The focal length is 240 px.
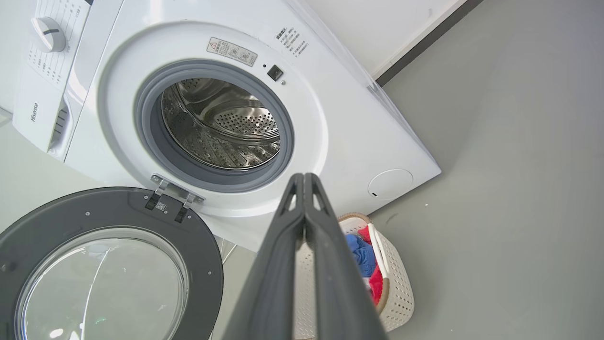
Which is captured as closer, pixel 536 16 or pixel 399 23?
pixel 536 16

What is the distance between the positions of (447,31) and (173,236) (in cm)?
115.9

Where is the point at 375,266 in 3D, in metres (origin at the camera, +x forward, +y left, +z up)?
(0.496, -0.153, -0.203)

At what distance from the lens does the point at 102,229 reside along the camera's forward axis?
0.486m

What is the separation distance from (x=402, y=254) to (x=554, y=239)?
28.3cm

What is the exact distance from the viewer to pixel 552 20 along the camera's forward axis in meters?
0.581

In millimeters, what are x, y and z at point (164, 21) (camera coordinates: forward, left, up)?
(353, 212, 229)

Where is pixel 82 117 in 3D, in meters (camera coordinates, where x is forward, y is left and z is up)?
(0.458, 0.444, 0.107)

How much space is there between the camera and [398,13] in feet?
2.770

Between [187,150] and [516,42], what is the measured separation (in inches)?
38.22

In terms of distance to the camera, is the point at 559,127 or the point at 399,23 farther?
the point at 399,23

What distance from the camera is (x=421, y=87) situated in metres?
0.848

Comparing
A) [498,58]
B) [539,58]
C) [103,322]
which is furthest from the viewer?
[498,58]

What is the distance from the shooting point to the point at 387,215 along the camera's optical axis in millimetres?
677

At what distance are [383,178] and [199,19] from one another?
1.635 feet

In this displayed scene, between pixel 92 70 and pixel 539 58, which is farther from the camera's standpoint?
pixel 539 58

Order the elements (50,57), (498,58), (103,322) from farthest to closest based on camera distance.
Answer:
(498,58) → (103,322) → (50,57)

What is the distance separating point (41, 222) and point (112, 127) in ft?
0.741

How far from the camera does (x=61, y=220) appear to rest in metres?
0.449

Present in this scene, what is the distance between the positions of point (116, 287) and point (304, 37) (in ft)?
2.011

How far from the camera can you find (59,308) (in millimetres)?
418

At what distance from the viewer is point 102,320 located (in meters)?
0.453

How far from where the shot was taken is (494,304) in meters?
0.406
